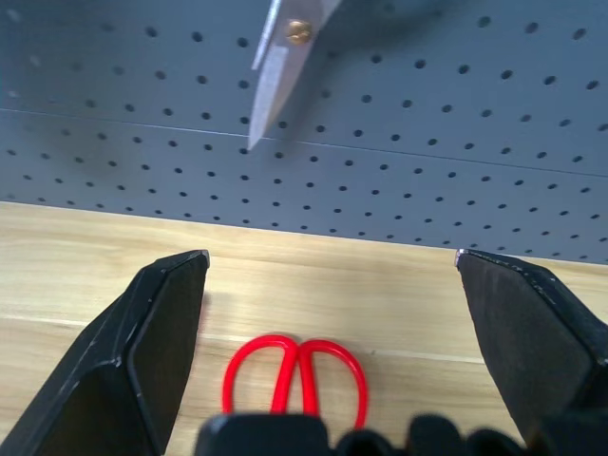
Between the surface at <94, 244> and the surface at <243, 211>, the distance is 5.0 in.
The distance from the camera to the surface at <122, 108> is 10.0 in.
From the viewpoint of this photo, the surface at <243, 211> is 12.7 in away.
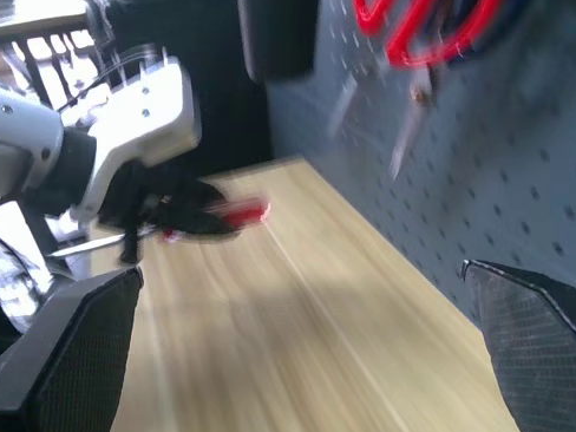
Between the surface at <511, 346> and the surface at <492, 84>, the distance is 9.4 in.
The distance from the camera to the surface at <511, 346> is 3.4 in.
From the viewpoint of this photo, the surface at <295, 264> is 17.1 in away.
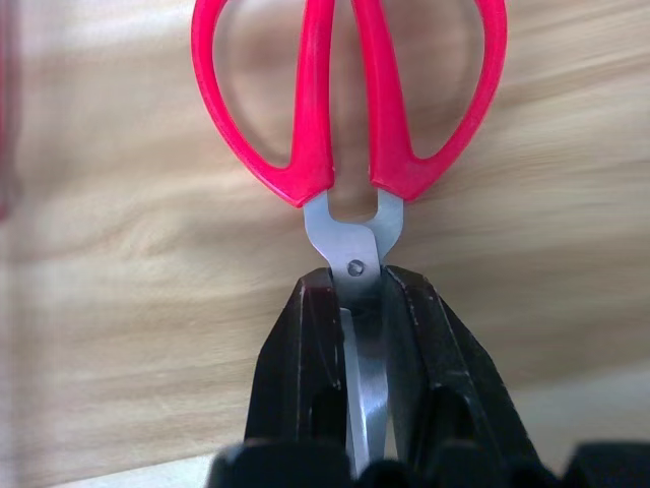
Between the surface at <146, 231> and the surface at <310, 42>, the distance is 2.9 in.
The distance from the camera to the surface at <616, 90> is 4.5 in.
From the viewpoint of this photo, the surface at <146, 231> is 4.8 in away.
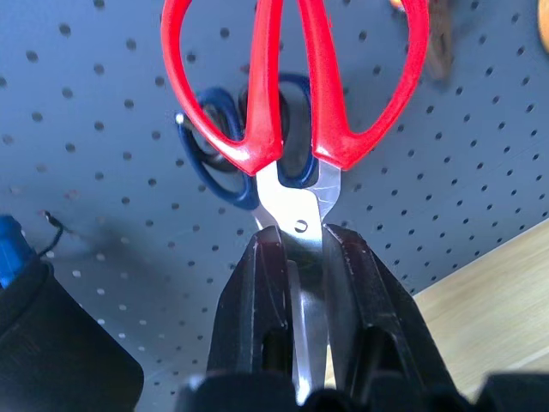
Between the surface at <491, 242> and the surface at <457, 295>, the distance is 3.0 in.
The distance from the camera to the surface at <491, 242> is 12.9 in.
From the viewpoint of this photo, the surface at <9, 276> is 7.6 in away.
